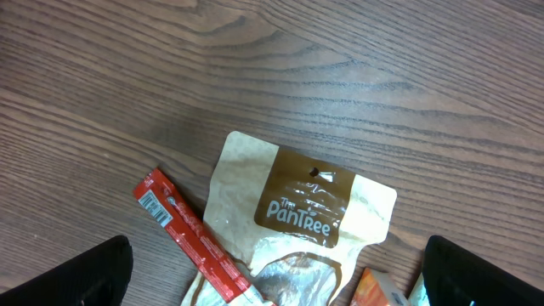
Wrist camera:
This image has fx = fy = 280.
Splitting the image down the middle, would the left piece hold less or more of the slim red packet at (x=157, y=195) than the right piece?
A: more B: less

A: more

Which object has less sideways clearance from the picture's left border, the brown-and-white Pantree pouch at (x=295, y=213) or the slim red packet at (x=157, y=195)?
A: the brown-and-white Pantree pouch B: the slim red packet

B: the slim red packet

